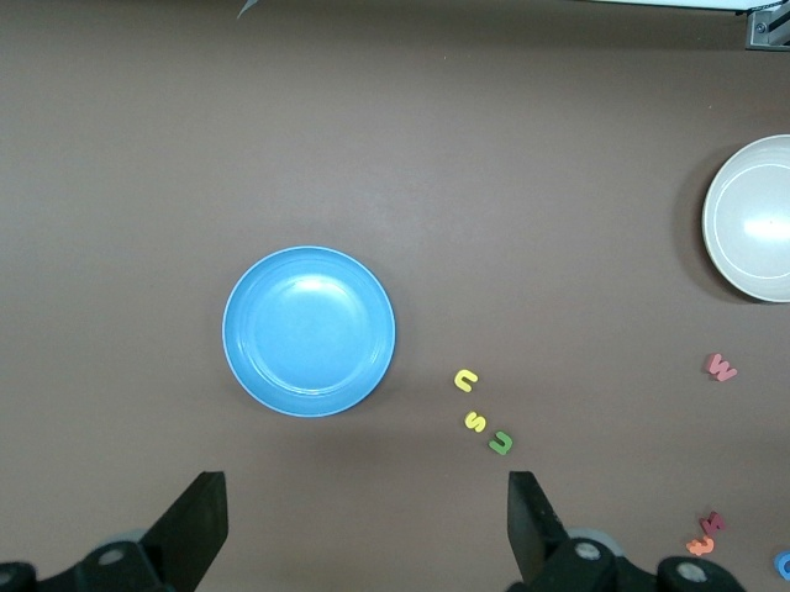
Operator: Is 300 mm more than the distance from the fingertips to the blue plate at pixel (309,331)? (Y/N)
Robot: N.
